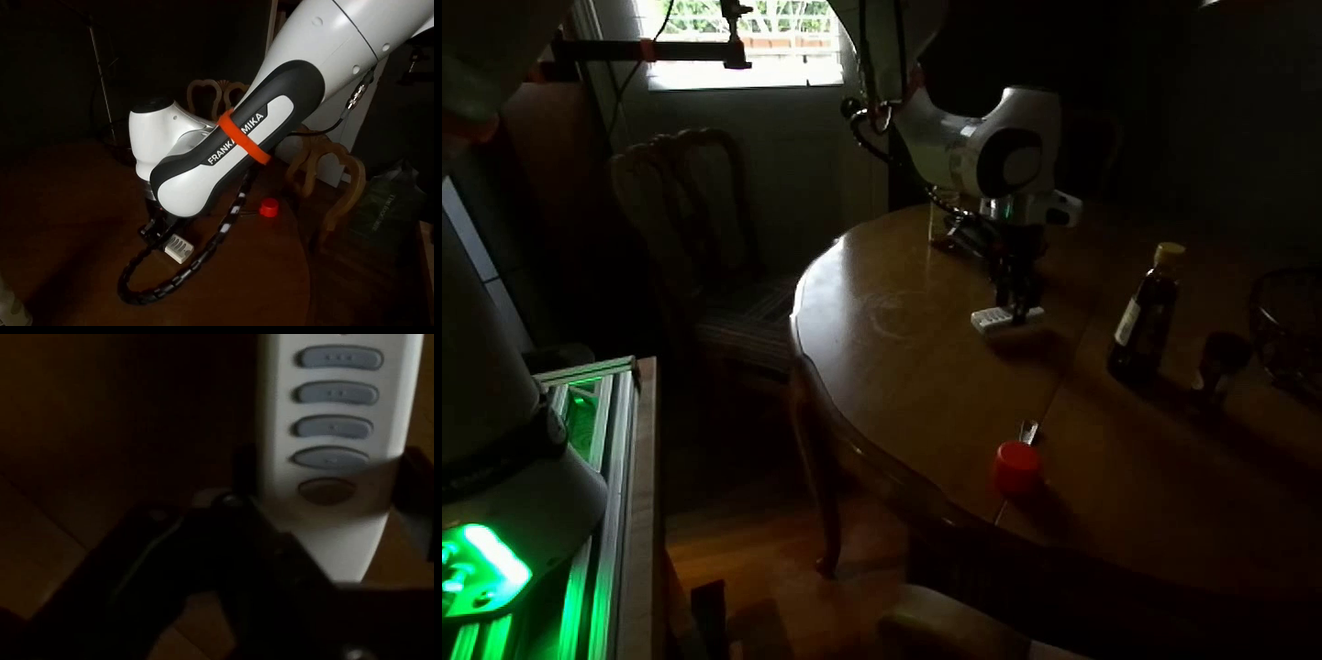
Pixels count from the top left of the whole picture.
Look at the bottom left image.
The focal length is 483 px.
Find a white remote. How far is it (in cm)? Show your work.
Position in the image: (341, 411)
Endpoints: (256, 422), (406, 441)
Size in the image = √((406 − 256)² + (441 − 422)²) = 151 px
Actual size ≈ 4.7 cm
Depth = focal length × actual size ÷ size in the image = 483 × 4.7 ÷ 151 = 15.0 cm
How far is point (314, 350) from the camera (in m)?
0.136
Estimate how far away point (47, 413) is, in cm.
20.0
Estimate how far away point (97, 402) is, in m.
0.197
